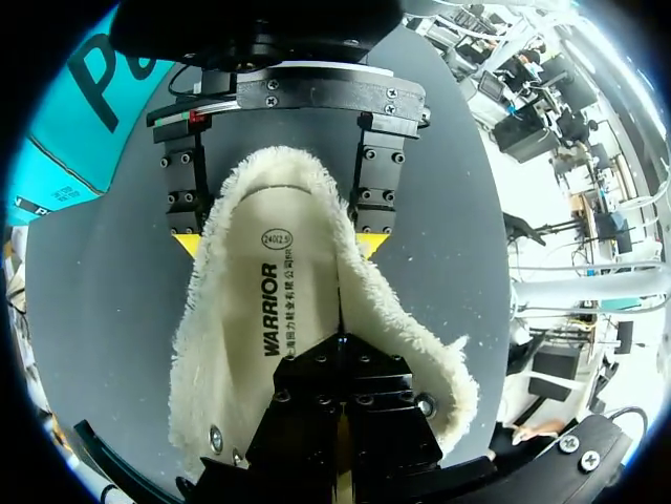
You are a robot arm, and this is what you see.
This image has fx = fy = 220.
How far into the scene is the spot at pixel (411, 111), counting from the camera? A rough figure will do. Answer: 0.08 meters
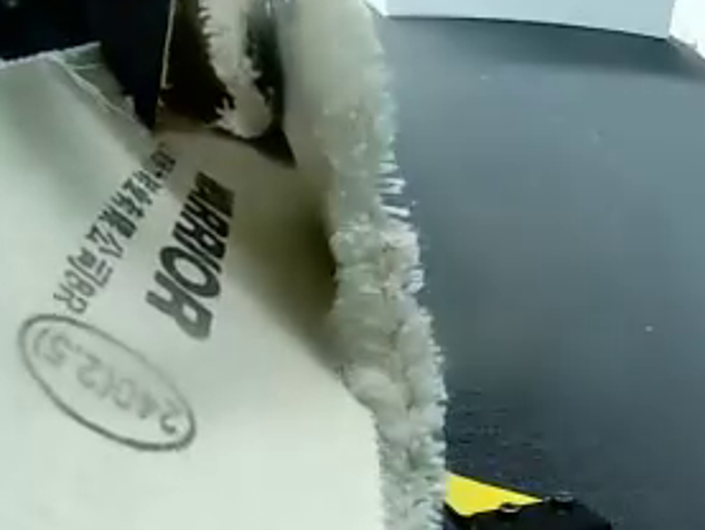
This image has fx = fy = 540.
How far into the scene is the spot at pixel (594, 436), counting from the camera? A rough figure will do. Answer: 0.13 meters
